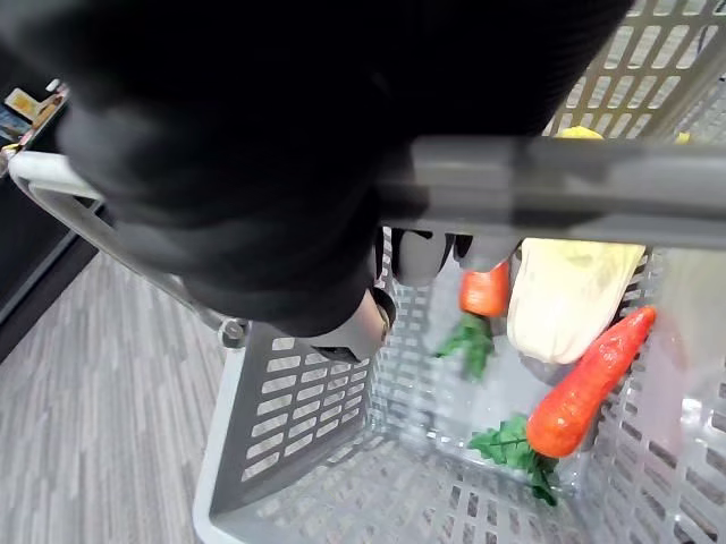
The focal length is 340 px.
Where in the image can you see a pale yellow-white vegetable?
(572,297)

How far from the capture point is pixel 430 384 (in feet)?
1.203

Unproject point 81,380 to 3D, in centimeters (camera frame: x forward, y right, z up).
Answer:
(134.3, -107.4, -37.3)

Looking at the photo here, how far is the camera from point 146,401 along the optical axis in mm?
1064

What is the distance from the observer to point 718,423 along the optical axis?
0.150 meters

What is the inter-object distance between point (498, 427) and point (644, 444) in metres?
0.134

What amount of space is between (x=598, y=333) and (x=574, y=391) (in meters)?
0.047

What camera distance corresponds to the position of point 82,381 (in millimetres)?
1332

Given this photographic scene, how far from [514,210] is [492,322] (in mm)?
326

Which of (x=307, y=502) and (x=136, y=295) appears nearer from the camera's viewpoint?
(x=307, y=502)

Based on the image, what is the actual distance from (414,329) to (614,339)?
0.186 m

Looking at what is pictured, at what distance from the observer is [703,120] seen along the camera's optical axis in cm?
20.4

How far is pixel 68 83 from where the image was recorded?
3.9 cm

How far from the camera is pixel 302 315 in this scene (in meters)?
0.074

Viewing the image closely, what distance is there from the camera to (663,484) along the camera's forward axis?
0.177 m

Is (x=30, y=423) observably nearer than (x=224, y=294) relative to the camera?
No

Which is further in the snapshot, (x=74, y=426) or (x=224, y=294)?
(x=74, y=426)

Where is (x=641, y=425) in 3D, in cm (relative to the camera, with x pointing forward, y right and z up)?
(21.4, 18.1, -8.8)
